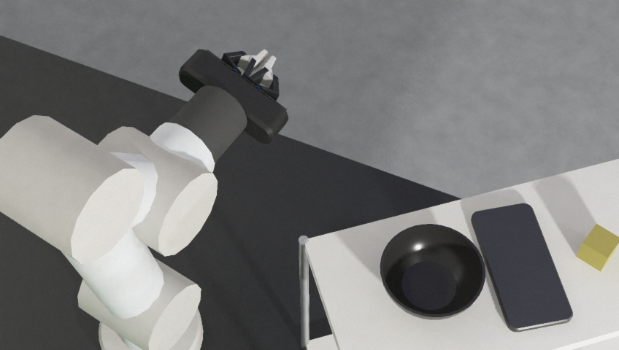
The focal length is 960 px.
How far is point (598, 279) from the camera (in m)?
1.02
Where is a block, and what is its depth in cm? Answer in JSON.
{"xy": [598, 247], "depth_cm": 101.0}
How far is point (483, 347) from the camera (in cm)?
98.0
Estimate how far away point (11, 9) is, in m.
2.90
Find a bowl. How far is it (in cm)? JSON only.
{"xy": [432, 271], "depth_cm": 102.4}
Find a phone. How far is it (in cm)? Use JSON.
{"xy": [521, 267], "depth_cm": 102.1}
